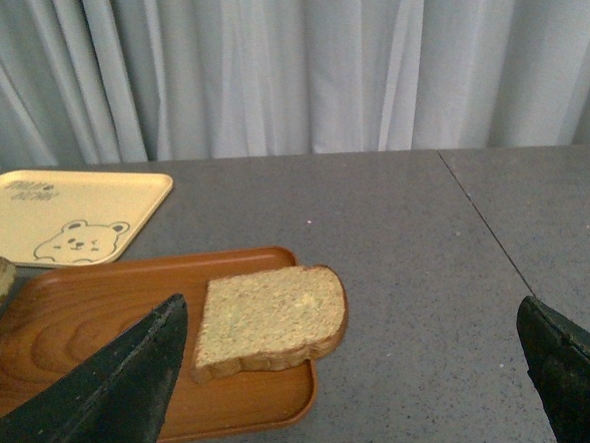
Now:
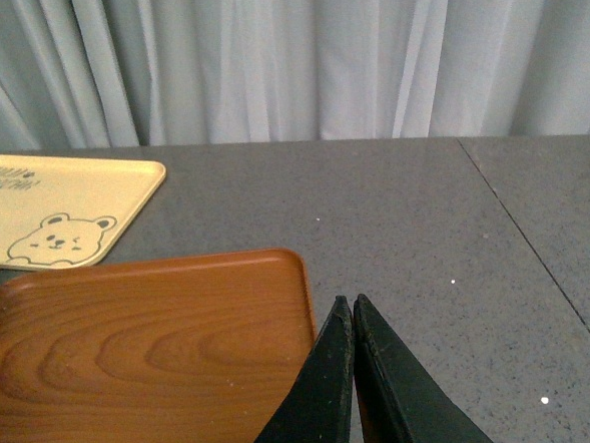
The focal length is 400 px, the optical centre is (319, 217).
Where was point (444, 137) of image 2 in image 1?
[425, 150]
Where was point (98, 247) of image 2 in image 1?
[114, 247]
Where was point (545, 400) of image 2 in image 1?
[502, 365]
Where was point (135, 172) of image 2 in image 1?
[145, 184]
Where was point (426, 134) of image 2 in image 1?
[409, 147]
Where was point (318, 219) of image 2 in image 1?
[309, 222]
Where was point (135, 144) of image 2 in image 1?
[144, 159]
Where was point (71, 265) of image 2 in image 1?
[91, 262]
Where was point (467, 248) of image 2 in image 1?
[441, 244]
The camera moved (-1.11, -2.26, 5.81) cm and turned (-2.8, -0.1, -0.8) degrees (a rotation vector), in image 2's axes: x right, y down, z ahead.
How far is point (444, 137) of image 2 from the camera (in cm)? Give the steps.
In image 1: (425, 150)
Lens distortion: small
Corrected for the turn = (425, 150) rotated by (2.8, 0.1, 0.8) degrees = (428, 131)
Parallax in x = 428 - 444 = -16 px
Pixels from centre = 428 - 319 = 109 px
Depth = (focal length · move right - pixels from centre · move ahead) / parallax = (400 · (-1.11) - 109 · 5.81) / (-16) = (-444 - 633.29) / (-16) = -1077.29 / (-16) = 67.3 cm
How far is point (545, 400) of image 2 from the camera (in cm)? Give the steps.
In image 1: (502, 365)
Lens distortion: small
Corrected for the turn = (502, 365) rotated by (2.8, 0.1, 0.8) degrees = (498, 346)
Parallax in y = 346 - 400 = -54 px
Pixels from centre = 346 - 217 = 129 px
Depth = (focal length · move down - pixels from centre · move ahead) / parallax = (400 · (-2.26) - 129 · 5.81) / (-54) = (-904 - 749.49) / (-54) = -1653.49 / (-54) = 30.6 cm
